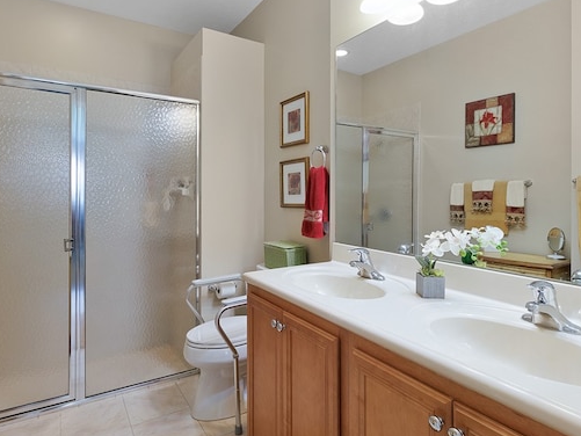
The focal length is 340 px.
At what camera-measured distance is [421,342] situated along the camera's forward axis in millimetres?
810

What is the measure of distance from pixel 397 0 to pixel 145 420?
95.9 inches

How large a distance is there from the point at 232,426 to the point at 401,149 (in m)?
1.64

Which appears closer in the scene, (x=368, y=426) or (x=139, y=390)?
(x=368, y=426)

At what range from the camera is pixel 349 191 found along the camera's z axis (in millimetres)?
1779

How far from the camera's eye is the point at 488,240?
116cm

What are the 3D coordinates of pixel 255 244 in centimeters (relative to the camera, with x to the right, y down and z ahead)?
(-26, 19, 245)

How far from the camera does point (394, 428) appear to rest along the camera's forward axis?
2.79 feet

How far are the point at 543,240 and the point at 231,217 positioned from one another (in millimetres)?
1753

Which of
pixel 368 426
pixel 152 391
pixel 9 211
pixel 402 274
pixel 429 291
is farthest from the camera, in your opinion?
pixel 152 391

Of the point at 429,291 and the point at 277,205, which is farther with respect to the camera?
the point at 277,205

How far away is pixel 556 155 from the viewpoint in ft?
3.41

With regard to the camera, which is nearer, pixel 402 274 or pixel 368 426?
pixel 368 426

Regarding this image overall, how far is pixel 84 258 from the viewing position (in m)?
1.97

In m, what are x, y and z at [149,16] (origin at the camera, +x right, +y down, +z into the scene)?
(-1.12, -1.59, 2.54)

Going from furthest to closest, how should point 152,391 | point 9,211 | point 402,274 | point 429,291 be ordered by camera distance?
1. point 152,391
2. point 9,211
3. point 402,274
4. point 429,291

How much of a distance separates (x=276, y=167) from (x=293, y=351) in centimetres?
139

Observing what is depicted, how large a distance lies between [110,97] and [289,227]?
1385mm

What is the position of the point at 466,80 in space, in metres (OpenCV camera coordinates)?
(0.64, -0.50, 1.25)

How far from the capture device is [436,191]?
1359mm

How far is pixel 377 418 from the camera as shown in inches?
35.3

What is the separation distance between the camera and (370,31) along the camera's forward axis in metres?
1.59

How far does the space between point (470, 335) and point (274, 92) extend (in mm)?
1894
